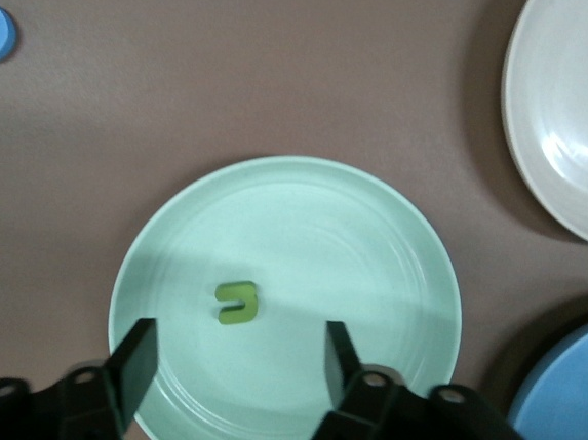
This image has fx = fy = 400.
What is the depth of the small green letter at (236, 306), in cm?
23.8
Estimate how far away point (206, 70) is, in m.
0.228
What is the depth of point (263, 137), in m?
0.234
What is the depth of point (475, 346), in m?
0.253
